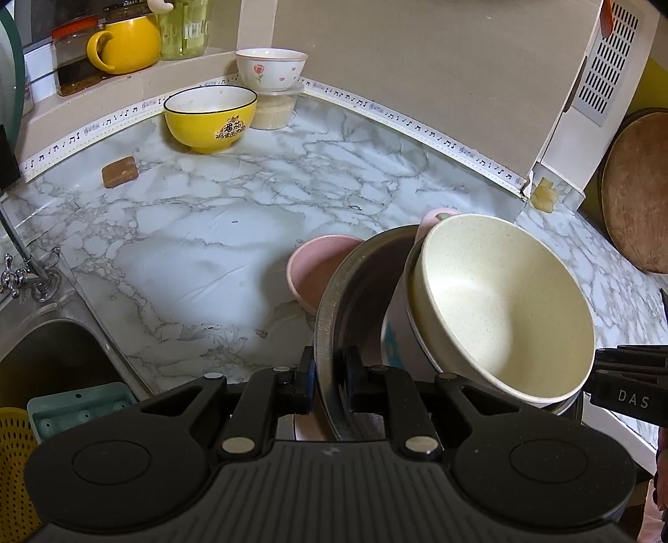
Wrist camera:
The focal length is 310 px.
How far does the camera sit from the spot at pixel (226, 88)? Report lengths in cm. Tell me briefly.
39.2 centimeters from the camera.
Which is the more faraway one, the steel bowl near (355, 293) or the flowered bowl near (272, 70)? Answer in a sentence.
The flowered bowl is the farther one.
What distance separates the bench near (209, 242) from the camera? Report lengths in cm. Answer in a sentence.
It's about 28.5 centimeters away.
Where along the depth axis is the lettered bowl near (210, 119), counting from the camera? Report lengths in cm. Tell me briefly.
Estimated at 32.0 centimeters.
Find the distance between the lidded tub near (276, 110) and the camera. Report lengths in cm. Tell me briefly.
Depth: 43.4 centimeters.
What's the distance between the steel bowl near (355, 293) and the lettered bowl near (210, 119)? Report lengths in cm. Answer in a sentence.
My estimate is 30.2 centimeters.
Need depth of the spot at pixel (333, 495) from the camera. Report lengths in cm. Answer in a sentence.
It's about 4.6 centimeters away.
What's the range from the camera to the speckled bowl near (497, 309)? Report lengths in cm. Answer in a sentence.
It's about 17.8 centimeters away.
